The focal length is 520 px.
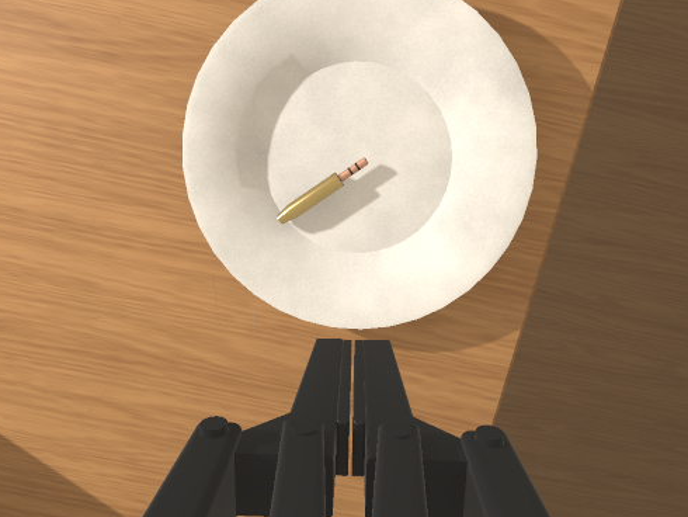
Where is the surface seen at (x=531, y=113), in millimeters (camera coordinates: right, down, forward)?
(75, -58, 206)

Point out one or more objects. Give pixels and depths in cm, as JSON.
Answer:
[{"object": "plate", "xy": [343, 108], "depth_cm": 22.0}, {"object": "plug", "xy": [319, 193], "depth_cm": 22.1}]

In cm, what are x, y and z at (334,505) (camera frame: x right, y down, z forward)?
(-0.5, 12.9, 27.0)

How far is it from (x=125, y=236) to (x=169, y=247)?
0.021 m

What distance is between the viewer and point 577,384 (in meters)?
1.149

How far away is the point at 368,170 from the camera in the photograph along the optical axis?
225 millimetres

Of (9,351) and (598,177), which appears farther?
(598,177)

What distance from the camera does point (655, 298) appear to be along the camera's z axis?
109.6cm

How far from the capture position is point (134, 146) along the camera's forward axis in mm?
231

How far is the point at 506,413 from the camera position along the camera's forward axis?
3.847 ft

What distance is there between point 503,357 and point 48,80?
0.790ft

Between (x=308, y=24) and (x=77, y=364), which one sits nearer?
(x=308, y=24)

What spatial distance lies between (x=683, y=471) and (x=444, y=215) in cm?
131.2

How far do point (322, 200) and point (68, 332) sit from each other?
143 millimetres

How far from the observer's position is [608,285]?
1.094 meters

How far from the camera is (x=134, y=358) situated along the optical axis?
0.255 meters

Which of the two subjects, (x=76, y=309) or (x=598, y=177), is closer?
(x=76, y=309)

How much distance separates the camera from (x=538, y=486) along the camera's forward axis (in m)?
1.213
